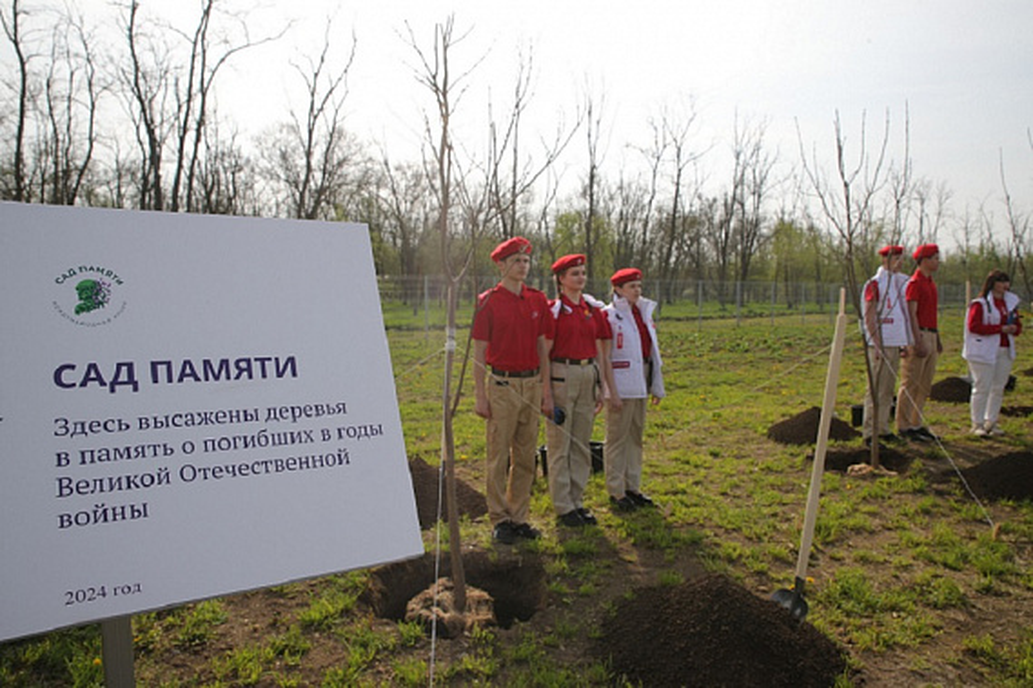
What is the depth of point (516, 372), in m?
4.57
